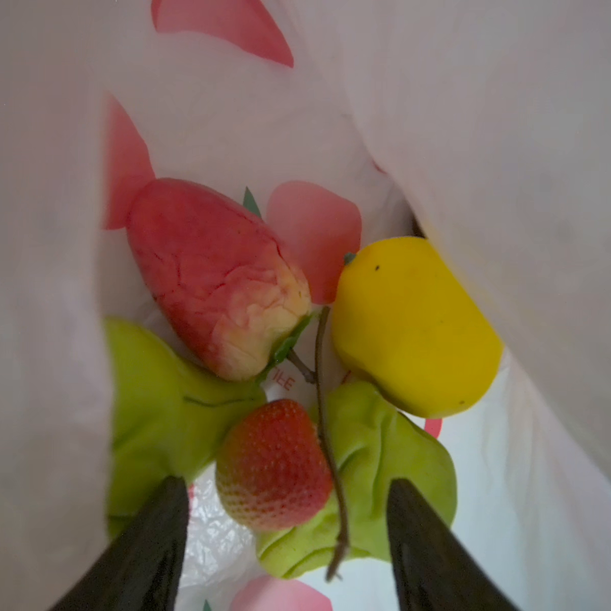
- Would swinging the camera left bring the lumpy green fruit near (x=160, y=403) closer to the middle of the image?
A: yes
B: no
- A: yes
- To centre the lemon, which direction would be counterproductive to pan, right or left?
A: right
B: left
- B: left
- Suppose the image were accidentally flipped horizontally. Would the lemon then show up to the left or right of the lumpy green fruit near (x=160, y=403)?
A: left
B: right
- A: left
